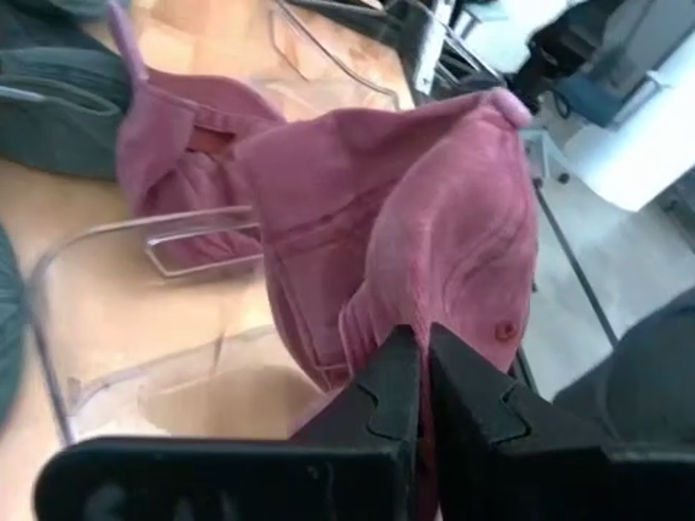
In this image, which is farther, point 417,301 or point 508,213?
point 508,213

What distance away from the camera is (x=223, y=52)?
0.52 meters

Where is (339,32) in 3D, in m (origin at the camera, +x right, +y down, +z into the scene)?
(-0.012, -0.345, 0.710)

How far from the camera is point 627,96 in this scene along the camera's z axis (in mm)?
2710

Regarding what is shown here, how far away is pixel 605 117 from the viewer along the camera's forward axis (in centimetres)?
266.4

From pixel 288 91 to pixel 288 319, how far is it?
434 mm

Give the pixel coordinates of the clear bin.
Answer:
(110, 319)

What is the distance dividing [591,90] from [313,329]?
302.3cm

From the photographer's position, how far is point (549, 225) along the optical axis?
259.4 cm

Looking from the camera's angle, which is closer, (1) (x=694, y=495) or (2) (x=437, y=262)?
(1) (x=694, y=495)

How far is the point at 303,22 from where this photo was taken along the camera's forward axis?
2.236 ft

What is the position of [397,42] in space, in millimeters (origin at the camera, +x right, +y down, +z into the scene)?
(80, -348, 749)

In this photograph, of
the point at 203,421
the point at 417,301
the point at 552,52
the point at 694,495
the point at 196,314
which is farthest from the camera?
the point at 552,52

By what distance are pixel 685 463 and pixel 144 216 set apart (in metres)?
0.32

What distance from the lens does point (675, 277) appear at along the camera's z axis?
9.465 feet

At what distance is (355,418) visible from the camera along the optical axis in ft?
0.21

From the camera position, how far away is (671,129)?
2.75 m

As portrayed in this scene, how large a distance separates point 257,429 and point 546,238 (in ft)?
8.20
